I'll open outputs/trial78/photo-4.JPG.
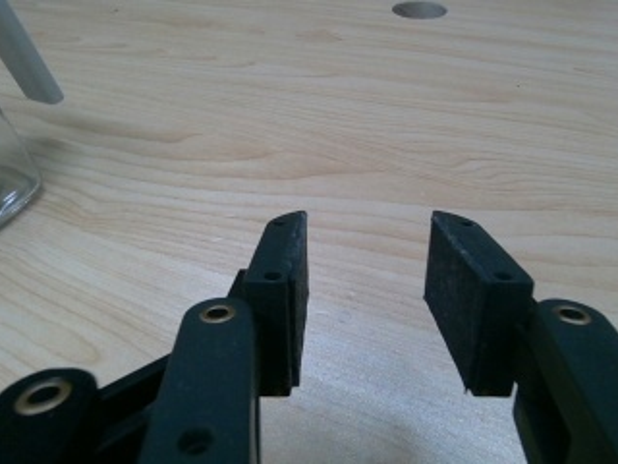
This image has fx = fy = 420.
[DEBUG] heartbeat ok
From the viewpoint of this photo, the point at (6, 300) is 17.0 cm away.
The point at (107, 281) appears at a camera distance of 17.3 cm.
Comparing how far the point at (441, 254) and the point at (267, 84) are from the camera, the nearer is the point at (441, 254).
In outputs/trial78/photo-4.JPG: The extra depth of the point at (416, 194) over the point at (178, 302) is 3.7 cm.
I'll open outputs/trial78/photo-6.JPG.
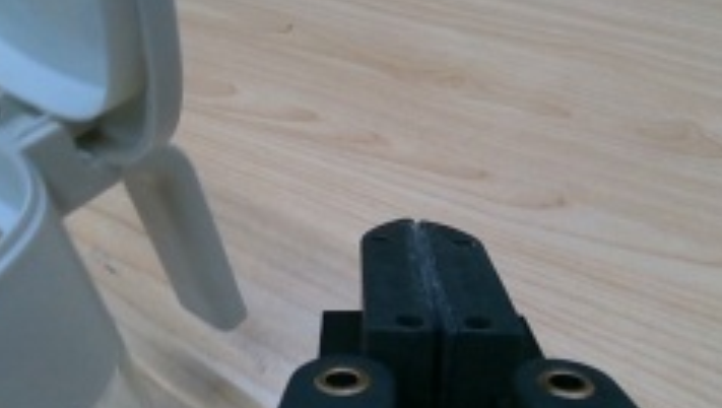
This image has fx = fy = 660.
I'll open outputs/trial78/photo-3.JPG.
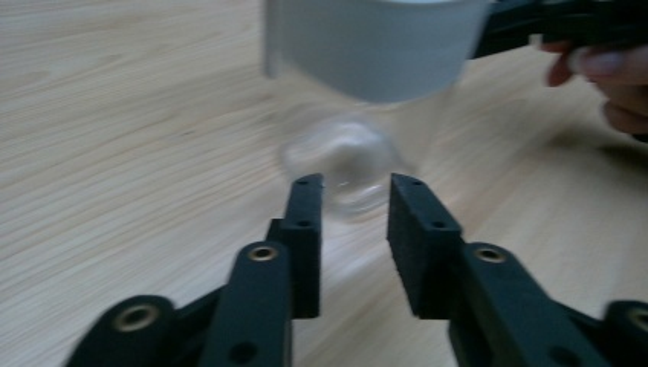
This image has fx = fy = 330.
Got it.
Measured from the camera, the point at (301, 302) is 8.2 cm away.
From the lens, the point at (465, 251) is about 7.2 cm away.
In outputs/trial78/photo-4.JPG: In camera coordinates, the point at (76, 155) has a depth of 23.9 cm.
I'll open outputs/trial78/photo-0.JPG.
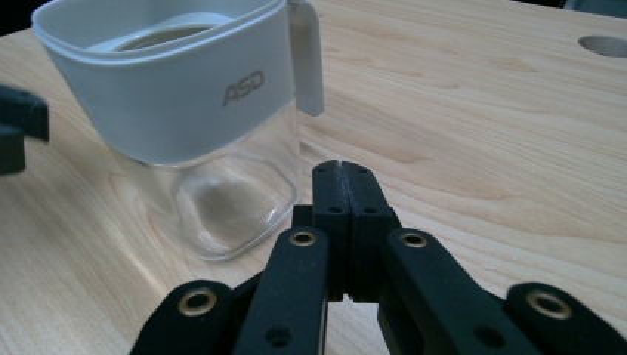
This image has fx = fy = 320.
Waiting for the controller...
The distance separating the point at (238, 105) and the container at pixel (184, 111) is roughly 1.8 cm.
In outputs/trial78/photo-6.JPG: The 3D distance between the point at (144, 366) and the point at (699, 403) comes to 16.5 cm.
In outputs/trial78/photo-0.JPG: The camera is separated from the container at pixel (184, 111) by 10.1 cm.
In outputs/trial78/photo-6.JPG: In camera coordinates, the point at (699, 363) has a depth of 19.2 cm.
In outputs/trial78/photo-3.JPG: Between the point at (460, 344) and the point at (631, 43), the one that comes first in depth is the point at (460, 344).
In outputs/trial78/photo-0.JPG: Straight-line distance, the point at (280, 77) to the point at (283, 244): 7.1 cm.
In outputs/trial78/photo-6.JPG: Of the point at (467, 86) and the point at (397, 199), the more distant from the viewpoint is the point at (467, 86).
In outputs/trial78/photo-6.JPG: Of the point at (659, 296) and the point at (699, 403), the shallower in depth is the point at (699, 403).
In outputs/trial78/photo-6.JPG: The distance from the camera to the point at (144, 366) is 20.4 cm.
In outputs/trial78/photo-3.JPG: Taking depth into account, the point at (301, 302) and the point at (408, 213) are 3.5 cm apart.
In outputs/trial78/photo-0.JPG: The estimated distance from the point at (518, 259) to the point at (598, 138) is 12.8 cm.
